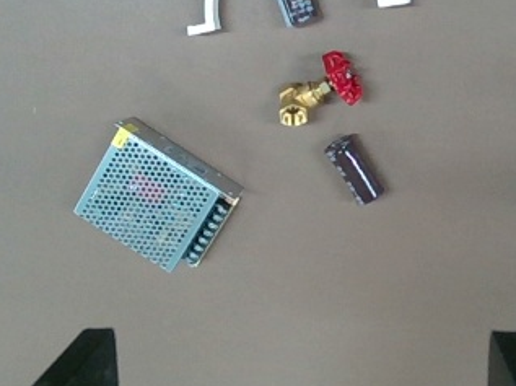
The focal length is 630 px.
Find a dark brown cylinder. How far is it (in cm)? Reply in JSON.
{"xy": [354, 171], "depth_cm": 57.3}
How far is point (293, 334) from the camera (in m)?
0.636
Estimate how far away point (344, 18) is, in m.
0.572
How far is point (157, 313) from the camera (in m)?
0.645
